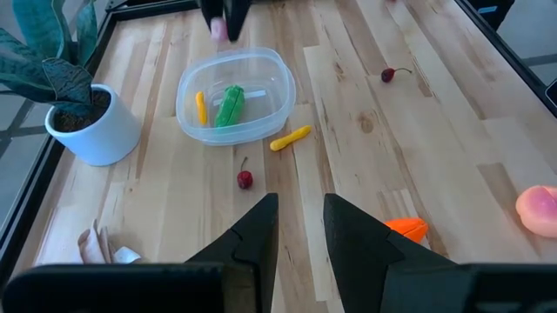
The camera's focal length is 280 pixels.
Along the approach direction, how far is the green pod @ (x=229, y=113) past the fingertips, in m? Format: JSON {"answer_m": 0.330}
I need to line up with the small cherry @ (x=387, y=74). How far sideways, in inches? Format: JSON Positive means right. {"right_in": 6.3}
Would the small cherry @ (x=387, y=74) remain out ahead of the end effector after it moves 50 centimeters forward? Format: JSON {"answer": false}
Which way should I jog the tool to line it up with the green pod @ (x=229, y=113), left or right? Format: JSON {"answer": "left"}
